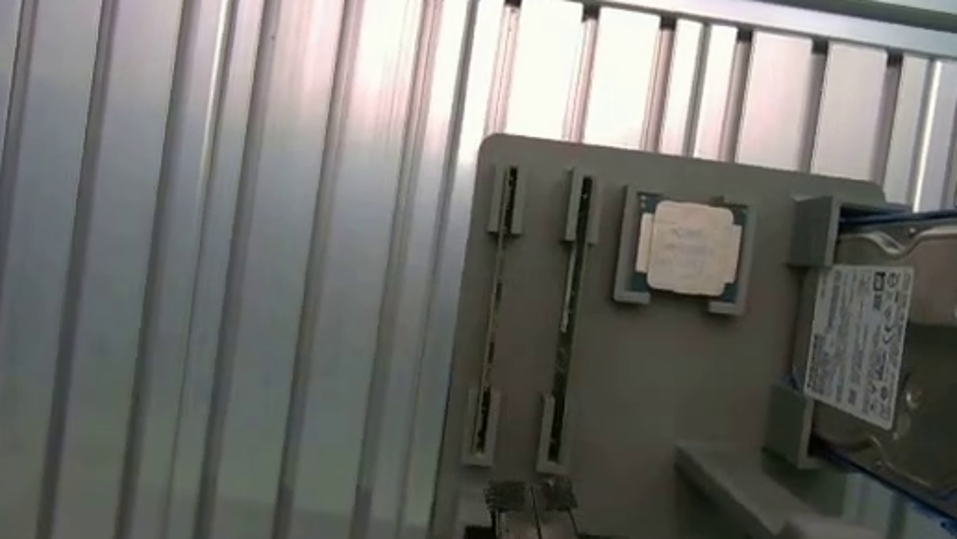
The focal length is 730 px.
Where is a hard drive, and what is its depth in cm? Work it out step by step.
Location: (930, 356)
Edge pixels: (927, 504), (936, 217)
Apparent size = √((936 − 927)² + (504 − 217)²) = 287 px
True size ≈ 10.3 cm
Distance = focal length × true size ÷ apparent size = 730 × 10.3 ÷ 287 = 26.2 cm
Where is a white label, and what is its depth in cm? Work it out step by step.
Location: (863, 300)
Edge pixels: (846, 412), (867, 267)
Apparent size = √((867 − 846)² + (412 − 267)²) = 147 px
True size ≈ 6.1 cm
Distance = focal length × true size ÷ apparent size = 730 × 6.1 ÷ 147 = 30.3 cm
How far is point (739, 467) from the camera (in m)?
0.34
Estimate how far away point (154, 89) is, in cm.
36.5
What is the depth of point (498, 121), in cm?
37.0
